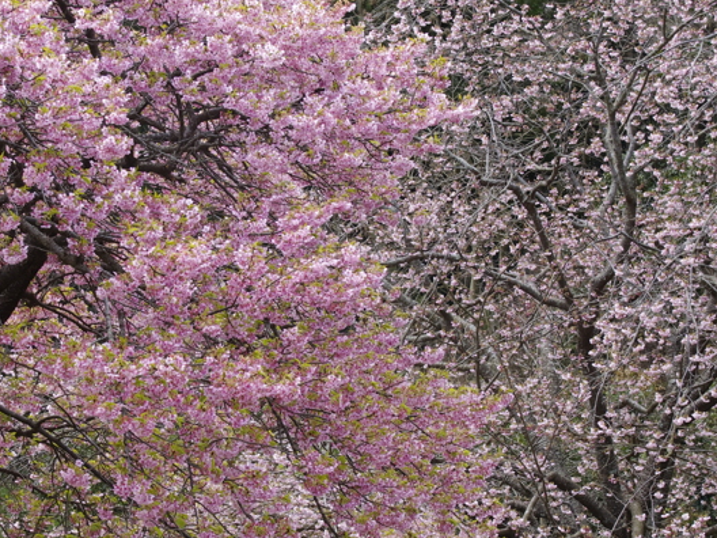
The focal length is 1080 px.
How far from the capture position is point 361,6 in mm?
16916

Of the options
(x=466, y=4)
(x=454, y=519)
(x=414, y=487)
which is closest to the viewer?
(x=414, y=487)

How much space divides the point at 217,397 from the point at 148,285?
2.06ft

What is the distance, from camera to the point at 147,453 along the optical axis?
4980 mm

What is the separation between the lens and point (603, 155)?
37.8 feet

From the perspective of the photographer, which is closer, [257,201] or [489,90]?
[257,201]

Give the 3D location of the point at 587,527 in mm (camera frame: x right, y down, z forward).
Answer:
(1952, 2228, 9454)

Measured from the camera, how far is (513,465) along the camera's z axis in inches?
370

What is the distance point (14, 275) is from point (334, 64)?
2303 millimetres

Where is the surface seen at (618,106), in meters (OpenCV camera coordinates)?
(2.19, -1.37, 9.60)

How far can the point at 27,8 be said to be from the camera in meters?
5.05

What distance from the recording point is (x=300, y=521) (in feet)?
32.0

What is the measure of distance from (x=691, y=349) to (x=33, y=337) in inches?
217

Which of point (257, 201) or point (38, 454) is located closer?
point (257, 201)

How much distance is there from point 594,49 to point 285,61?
4.02 metres

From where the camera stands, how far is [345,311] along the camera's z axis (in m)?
5.91

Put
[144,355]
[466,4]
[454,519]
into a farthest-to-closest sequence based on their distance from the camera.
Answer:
[466,4] → [454,519] → [144,355]

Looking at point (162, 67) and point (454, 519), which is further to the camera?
point (454, 519)

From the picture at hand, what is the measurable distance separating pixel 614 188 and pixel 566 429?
223cm

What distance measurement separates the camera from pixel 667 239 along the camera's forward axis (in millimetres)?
9633

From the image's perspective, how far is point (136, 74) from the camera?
233 inches

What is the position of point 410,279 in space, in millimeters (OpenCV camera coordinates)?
(479, 99, 10245)

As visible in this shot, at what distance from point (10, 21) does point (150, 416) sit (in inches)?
78.4
